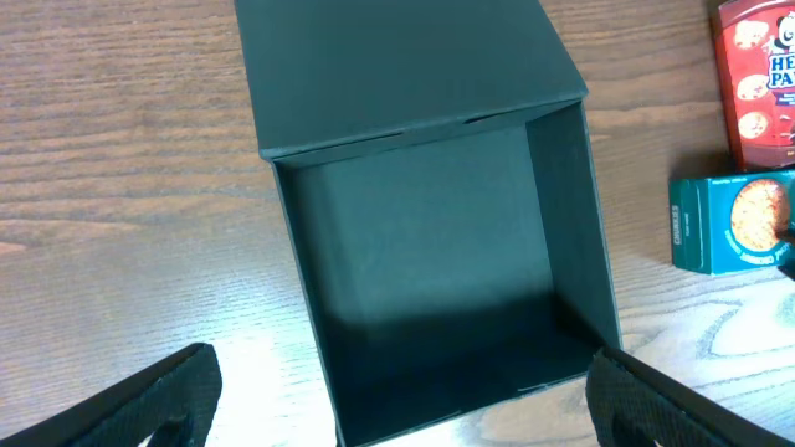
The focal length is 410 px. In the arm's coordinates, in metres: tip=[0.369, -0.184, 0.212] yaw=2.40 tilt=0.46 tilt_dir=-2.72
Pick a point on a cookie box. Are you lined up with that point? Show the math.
Cookie box: at (729, 210)
Spot straight below the gripper: (344, 256)
Error right in the image ≈ 0.295 m
Error up in the image ≈ 0.038 m
Image right, in the arm's axes = (cos(yaw), sin(yaw)) = (cos(2.40), sin(2.40)) = (-0.737, 0.675)
Image up, in the arm's axes = (-sin(yaw), cos(yaw)) = (-0.675, -0.737)
Move = error right · image right + error up · image up = 0.295 · (-0.737, 0.675) + 0.038 · (-0.675, -0.737) = (-0.243, 0.171) m
Goal = tip + move = (0.369, -0.184) + (-0.243, 0.171) = (0.126, -0.013) m
Length of the move = √((-0.243)² + 0.171²) = 0.297 m
Lined up (within 0.02 m)? 0.297 ≥ 0.02, so no
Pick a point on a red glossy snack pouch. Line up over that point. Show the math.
Red glossy snack pouch: at (754, 22)
Spot straight below the gripper: (344, 256)
Error right in the image ≈ 0.315 m
Error up in the image ≈ 0.186 m
Image right, in the arm's axes = (cos(yaw), sin(yaw)) = (cos(2.40), sin(2.40)) = (-0.737, 0.675)
Image up, in the arm's axes = (-sin(yaw), cos(yaw)) = (-0.675, -0.737)
Move = error right · image right + error up · image up = 0.315 · (-0.737, 0.675) + 0.186 · (-0.675, -0.737) = (-0.358, 0.076) m
Goal = tip + move = (0.369, -0.184) + (-0.358, 0.076) = (0.011, -0.108) m
Length of the move = √((-0.358)² + 0.076²) = 0.366 m
Lined up before the move (within 0.02 m)? 0.366 ≥ 0.02, so no
